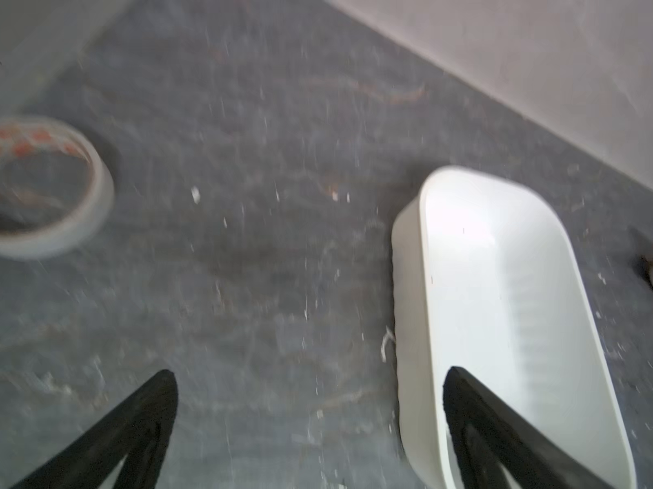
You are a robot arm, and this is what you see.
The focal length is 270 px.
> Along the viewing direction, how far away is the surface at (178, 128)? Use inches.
~10.0 in
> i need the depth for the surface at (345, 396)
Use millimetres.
~227 mm
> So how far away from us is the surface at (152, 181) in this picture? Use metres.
~0.230 m
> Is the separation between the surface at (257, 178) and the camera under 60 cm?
Yes
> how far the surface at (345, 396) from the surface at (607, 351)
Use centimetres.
~32.9 cm
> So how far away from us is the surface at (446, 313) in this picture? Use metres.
~0.283 m
